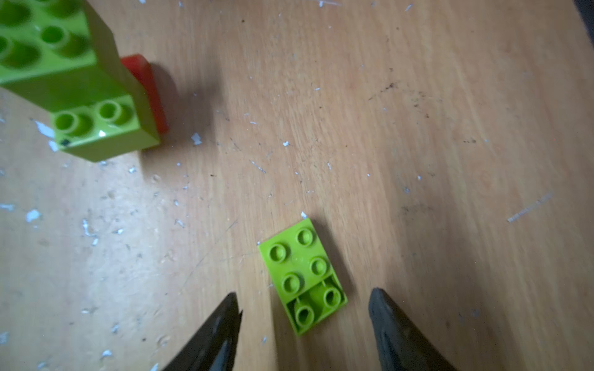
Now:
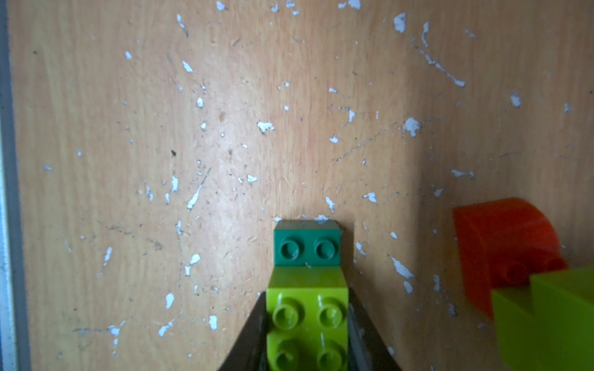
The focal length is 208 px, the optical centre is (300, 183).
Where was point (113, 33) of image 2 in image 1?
out of view
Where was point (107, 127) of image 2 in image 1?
out of view
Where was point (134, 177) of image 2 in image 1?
out of view
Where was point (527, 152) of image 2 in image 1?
[156, 33]
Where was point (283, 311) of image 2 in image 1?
moved
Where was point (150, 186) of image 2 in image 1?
out of view
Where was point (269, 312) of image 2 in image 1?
moved
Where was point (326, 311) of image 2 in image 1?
moved
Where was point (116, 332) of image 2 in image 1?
out of view
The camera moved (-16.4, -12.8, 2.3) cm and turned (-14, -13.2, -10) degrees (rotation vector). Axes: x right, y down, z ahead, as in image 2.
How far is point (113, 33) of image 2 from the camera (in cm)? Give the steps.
In image 1: out of view, so can't triangulate
Estimated depth: about 11.7 cm
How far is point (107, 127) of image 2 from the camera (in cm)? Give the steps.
In image 1: out of view, so can't triangulate
Estimated depth: about 12.0 cm
